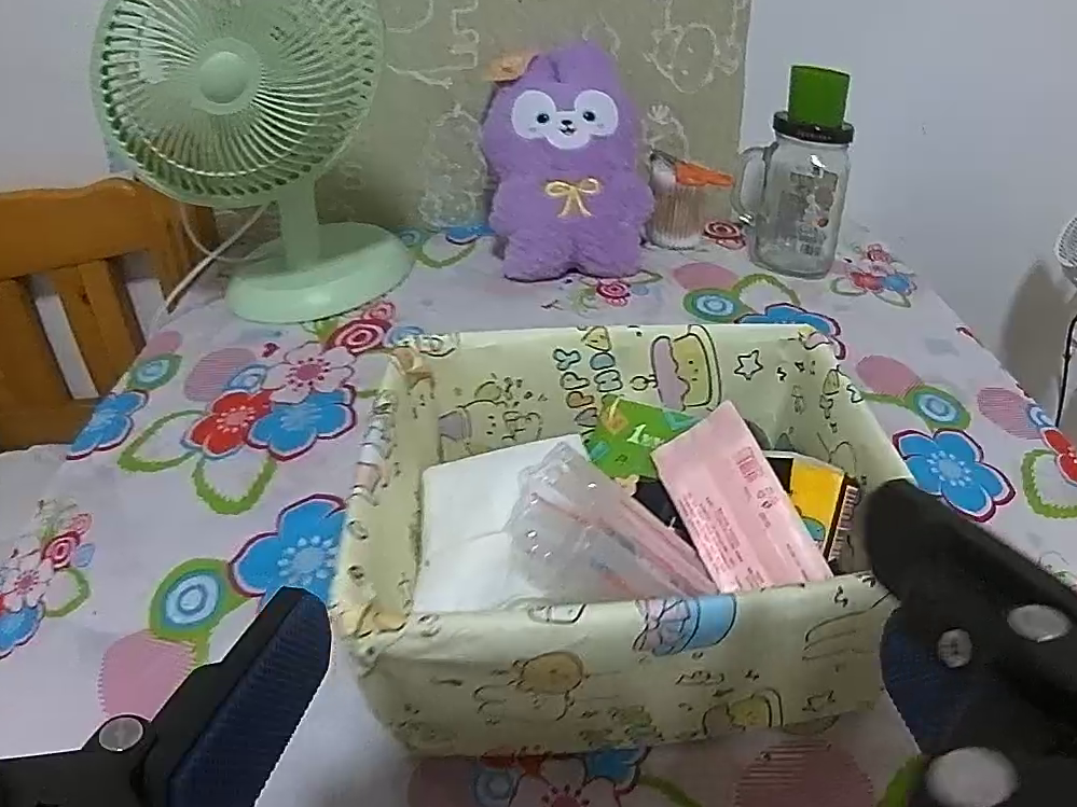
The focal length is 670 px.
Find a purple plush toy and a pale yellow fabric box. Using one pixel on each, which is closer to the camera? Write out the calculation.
Purple plush toy: pixel (562, 126), depth ~ 52.0 cm
Pale yellow fabric box: pixel (616, 670), depth ~ 18.3 cm
Compare the depths: 18.3 < 52.0
Closer: pale yellow fabric box
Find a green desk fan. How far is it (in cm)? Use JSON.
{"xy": [238, 47], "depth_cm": 32.8}
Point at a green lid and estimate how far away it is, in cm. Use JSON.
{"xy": [813, 92], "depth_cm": 48.7}
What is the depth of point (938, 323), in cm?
51.8
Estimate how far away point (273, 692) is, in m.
0.085
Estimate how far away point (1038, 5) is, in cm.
55.2
